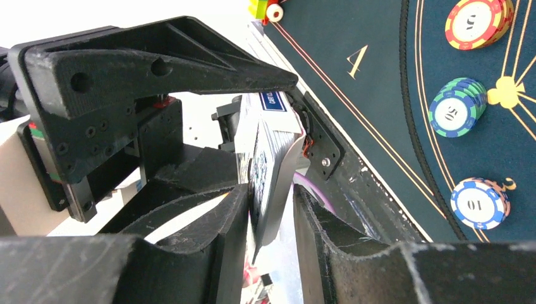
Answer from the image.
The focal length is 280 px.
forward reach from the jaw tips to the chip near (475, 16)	135 mm.
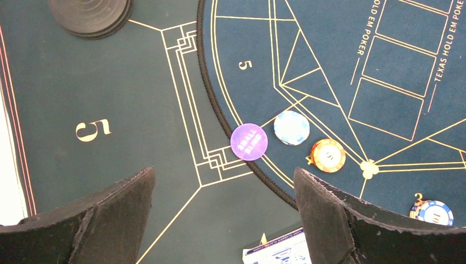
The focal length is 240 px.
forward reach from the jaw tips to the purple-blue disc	112 mm.
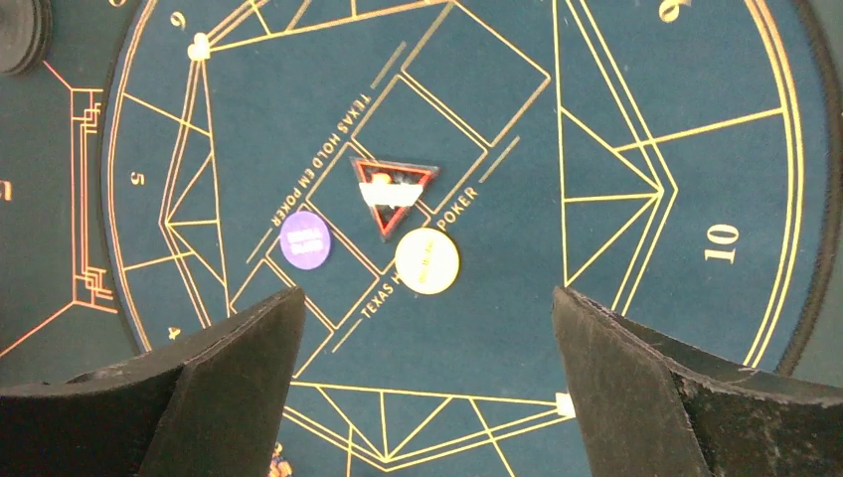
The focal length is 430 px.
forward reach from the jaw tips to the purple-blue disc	163 mm.
